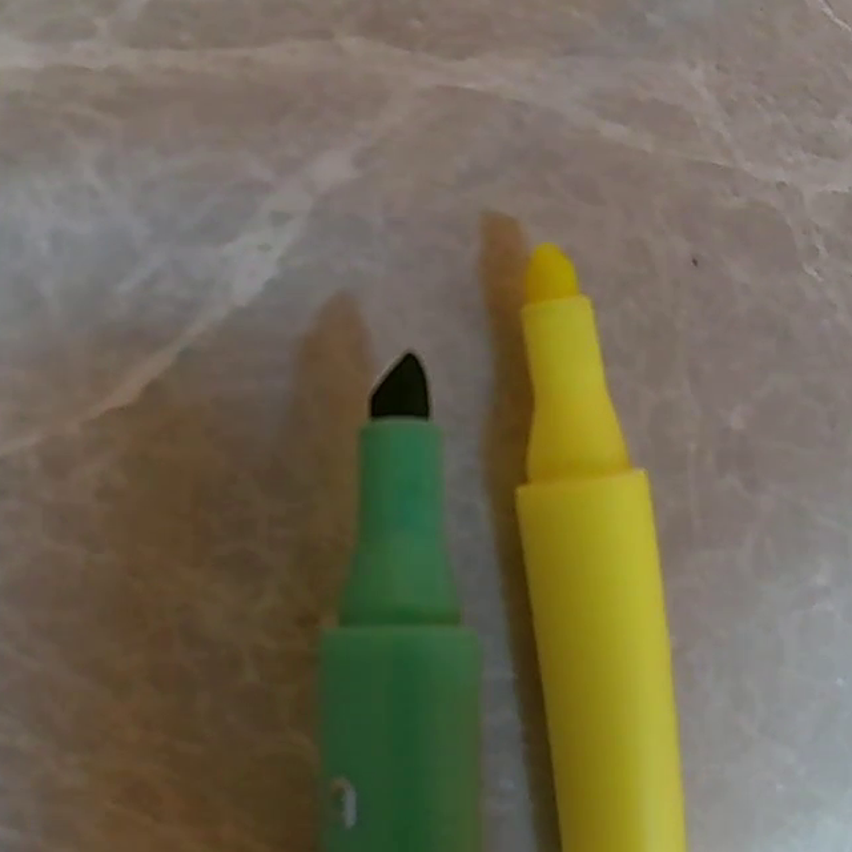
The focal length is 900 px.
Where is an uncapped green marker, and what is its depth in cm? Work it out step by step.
Location: (397, 678)
Opposite edges: (321, 730), (479, 729)
Size in pixels = √((479 − 321)² + (730 − 729)²) = 158 px
Physical size ≈ 1.4 cm
Distance = focal length × physical size ÷ size in pixels = 900 × 1.4 ÷ 158 = 8.0 cm
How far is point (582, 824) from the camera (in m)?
0.094
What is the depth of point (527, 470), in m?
0.098
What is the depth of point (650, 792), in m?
0.092
